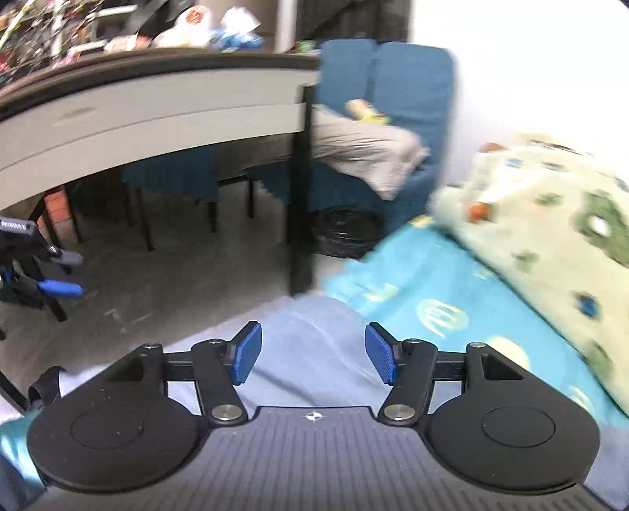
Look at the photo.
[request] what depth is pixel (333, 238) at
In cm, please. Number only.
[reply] 80.7
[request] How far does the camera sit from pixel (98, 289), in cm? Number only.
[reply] 89.7
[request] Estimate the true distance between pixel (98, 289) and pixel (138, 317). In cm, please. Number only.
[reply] 27.8
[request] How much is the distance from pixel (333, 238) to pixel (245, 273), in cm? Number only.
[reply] 40.1
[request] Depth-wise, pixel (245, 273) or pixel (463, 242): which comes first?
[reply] pixel (463, 242)
